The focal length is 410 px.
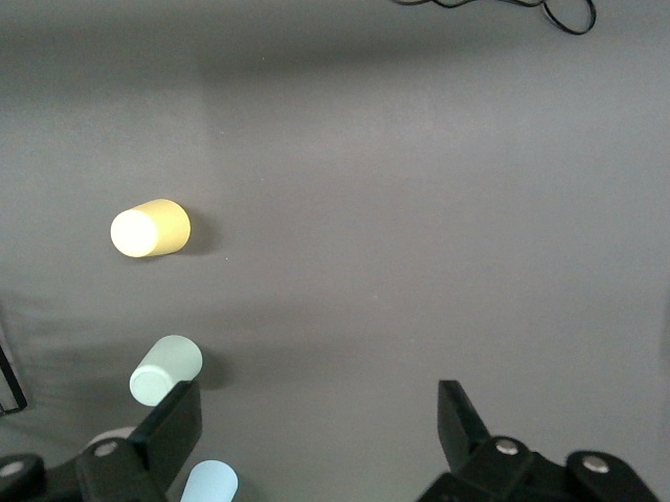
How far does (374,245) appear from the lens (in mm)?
567

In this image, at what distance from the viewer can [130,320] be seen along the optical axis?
58.0 cm

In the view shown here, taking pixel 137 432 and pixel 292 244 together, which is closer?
pixel 137 432

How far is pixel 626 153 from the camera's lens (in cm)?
55.2

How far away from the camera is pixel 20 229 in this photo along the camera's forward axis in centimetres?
55.6

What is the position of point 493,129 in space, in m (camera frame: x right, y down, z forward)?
(0.210, -0.167, 0.544)

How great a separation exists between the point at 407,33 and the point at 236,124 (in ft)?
0.833

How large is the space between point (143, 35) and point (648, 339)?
827mm

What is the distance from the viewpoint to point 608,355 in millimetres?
601

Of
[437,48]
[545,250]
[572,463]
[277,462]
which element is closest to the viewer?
[572,463]

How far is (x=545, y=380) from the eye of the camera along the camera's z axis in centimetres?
60.6

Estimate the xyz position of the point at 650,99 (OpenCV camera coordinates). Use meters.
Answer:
(0.422, -0.206, 0.541)

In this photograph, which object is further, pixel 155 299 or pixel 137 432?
pixel 155 299

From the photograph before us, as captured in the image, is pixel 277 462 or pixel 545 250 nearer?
pixel 545 250

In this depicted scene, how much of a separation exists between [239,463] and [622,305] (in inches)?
24.49

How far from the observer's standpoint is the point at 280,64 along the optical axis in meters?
0.526

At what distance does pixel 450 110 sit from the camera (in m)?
0.539

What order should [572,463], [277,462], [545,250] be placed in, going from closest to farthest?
[572,463]
[545,250]
[277,462]

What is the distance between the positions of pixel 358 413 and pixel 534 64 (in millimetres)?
549

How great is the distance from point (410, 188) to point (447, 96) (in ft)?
0.426

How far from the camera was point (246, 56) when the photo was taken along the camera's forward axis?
1.719 ft

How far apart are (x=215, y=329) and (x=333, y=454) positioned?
26.5 cm

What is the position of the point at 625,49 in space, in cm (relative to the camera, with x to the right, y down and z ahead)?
(38.0, -26.8, 53.0)
